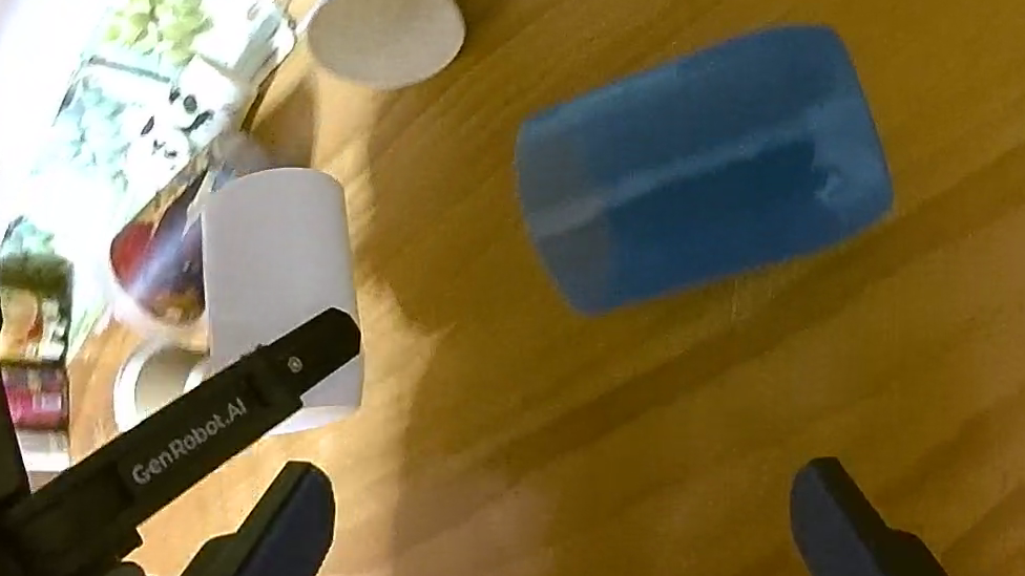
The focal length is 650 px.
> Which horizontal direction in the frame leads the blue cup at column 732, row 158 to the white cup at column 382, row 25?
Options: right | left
left
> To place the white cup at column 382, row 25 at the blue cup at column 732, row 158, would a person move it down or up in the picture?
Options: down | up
down
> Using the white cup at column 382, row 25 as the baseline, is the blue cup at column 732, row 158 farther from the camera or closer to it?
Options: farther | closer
closer
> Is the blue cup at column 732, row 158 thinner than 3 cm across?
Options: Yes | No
No
